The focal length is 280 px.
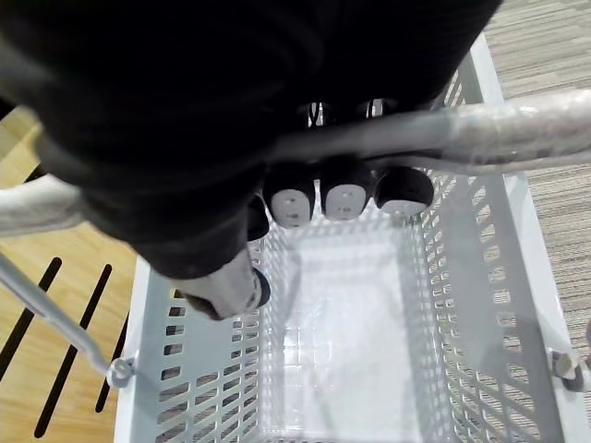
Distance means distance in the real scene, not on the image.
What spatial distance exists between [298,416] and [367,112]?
342mm

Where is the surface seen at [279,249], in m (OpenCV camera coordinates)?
(-0.012, 0.023, 0.378)

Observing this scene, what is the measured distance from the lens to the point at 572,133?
6.0 cm

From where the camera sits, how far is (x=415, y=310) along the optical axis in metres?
0.32

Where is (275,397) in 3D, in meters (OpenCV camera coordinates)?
(-0.015, 0.193, 0.327)

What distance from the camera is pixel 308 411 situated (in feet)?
1.04

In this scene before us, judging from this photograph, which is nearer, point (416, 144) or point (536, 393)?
point (416, 144)

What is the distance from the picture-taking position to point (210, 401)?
0.23 meters

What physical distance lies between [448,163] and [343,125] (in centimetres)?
2.9

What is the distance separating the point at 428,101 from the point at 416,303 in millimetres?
300

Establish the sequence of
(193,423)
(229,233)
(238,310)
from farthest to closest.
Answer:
(193,423)
(238,310)
(229,233)

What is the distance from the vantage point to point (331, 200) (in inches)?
3.46

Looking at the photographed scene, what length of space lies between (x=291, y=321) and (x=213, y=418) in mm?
144

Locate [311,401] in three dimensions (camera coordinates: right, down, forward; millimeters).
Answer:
(27, 192, 319)

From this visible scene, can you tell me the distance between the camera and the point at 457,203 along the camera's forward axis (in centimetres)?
19.4

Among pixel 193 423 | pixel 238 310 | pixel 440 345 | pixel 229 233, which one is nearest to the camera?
pixel 229 233

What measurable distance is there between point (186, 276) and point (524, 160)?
0.289 ft

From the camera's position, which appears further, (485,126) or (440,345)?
(440,345)

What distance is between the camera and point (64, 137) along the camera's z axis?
43 millimetres

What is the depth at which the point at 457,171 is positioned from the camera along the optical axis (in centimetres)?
7.6

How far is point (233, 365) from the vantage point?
269 mm

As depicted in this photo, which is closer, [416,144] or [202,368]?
[416,144]

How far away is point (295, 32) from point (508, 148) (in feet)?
0.18
